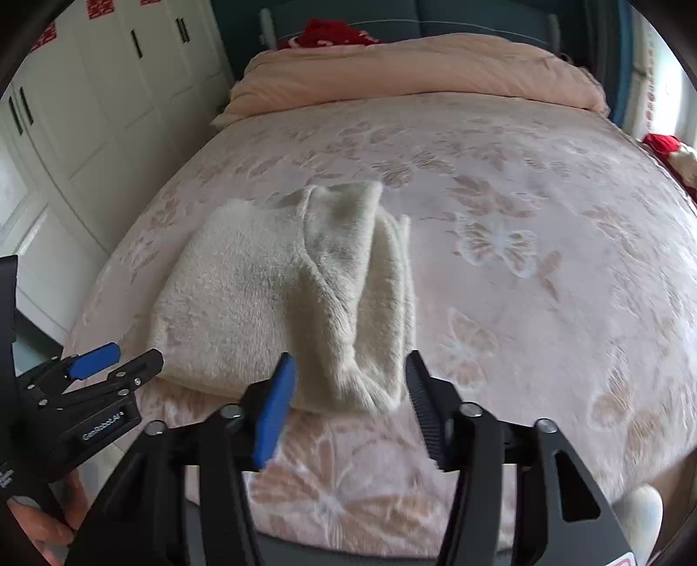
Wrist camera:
Q: If I'm looking through this camera, how far away is pixel x=522, y=448? Answer in mm. Just the number.
A: 62
Q: How big is the depth gap between pixel x=529, y=258 and pixel x=346, y=466? Answer in mm. Just the number.
A: 86
Q: What distance is pixel x=358, y=419 from the camera at? Answer in mm. Just the number.
A: 230
Q: Identify whichever of pixel x=268, y=115 and pixel x=468, y=247 lies farther from the camera.
A: pixel x=268, y=115
Q: For this image, determine the depth of pixel x=241, y=304. Answer in mm. Just the number.
A: 242
Q: Can you measure pixel x=522, y=448 to pixel x=346, y=466? Answer in mm. Just the number.
A: 188
